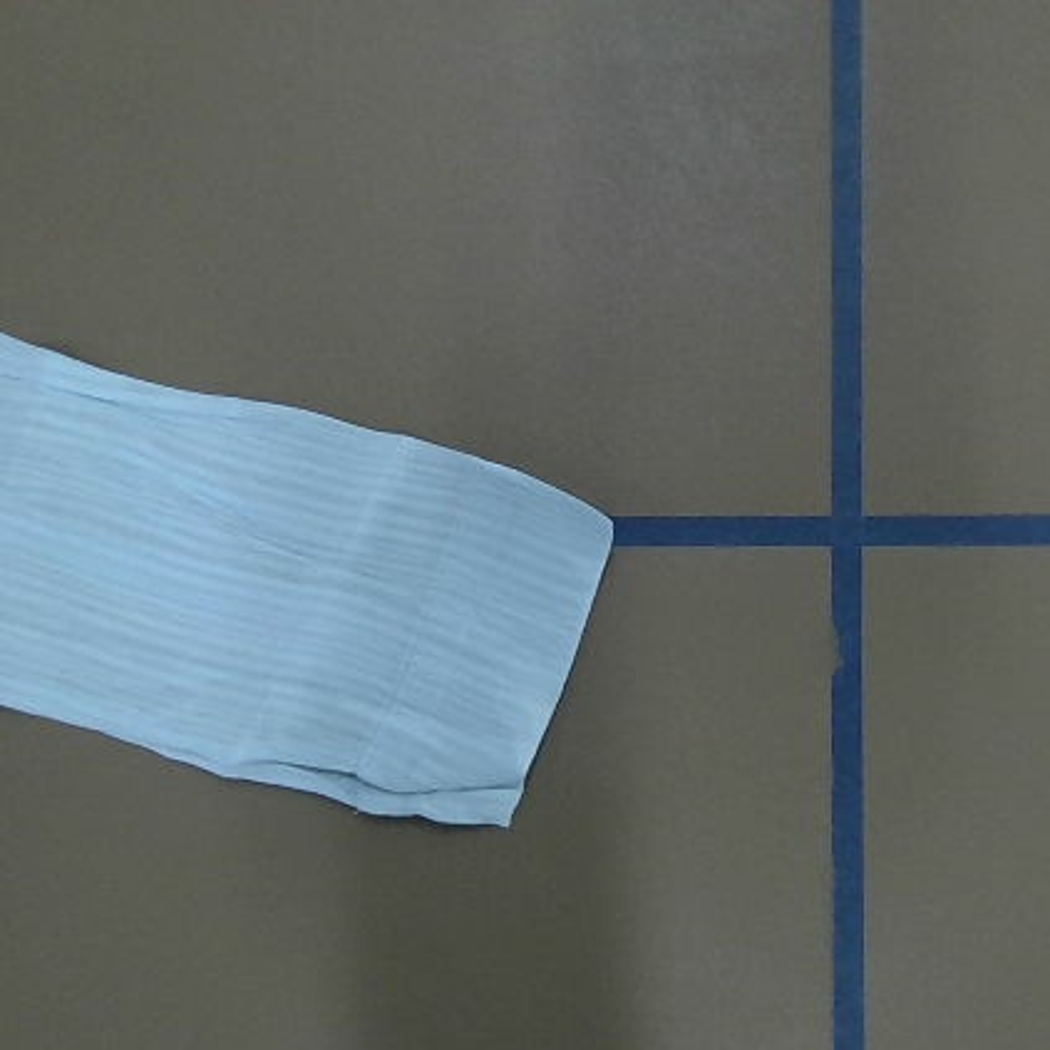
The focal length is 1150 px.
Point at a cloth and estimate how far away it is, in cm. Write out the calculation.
Pixel: (251, 589)
Opposite edges: (114, 736), (226, 397)
Size in pixels = √((226 - 114)² + (736 - 397)²) = 357 px
True size ≈ 11.8 cm
Distance = focal length · true size / size in pixels = 1150 · 11.8 / 357 = 38.0 cm
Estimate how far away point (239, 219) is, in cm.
38.8
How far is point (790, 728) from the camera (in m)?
0.37
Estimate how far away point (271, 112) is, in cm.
39.0
